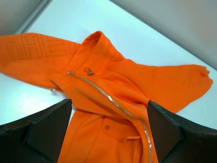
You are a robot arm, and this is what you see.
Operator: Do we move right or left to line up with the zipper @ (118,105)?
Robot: right
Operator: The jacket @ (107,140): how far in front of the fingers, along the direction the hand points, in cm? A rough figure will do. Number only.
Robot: 7
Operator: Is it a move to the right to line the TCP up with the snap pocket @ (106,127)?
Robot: No.
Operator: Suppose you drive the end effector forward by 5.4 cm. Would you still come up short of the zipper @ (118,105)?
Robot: Yes.
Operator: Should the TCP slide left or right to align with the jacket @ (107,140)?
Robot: left
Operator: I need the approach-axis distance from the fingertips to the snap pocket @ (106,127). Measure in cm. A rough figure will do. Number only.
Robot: 11
